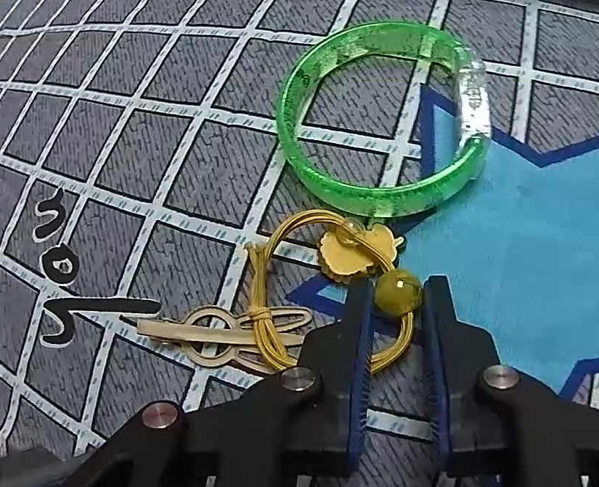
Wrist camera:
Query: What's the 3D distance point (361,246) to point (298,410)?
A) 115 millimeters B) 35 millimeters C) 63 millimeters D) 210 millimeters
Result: C
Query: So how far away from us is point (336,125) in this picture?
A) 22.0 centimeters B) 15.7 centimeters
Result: B
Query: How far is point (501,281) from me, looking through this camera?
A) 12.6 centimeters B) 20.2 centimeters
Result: A
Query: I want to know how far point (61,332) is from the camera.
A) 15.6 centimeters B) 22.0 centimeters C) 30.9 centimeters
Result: A
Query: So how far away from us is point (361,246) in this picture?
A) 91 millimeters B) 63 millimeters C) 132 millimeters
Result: C
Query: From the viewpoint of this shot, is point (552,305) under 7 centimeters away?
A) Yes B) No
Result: B
